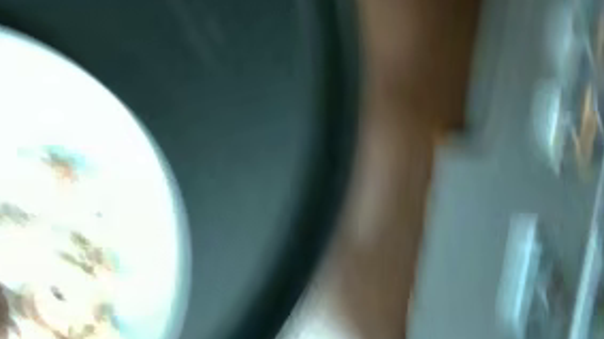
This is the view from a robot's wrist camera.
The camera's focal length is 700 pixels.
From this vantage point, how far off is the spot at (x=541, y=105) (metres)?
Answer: 0.373 m
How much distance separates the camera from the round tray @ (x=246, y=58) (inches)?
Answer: 12.8 in
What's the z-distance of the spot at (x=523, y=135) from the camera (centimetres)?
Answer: 37.9 cm
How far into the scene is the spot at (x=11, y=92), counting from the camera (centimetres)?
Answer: 26.1 cm
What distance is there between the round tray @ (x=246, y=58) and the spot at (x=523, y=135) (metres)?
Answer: 0.160 m
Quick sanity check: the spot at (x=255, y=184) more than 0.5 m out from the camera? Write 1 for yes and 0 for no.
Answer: 0
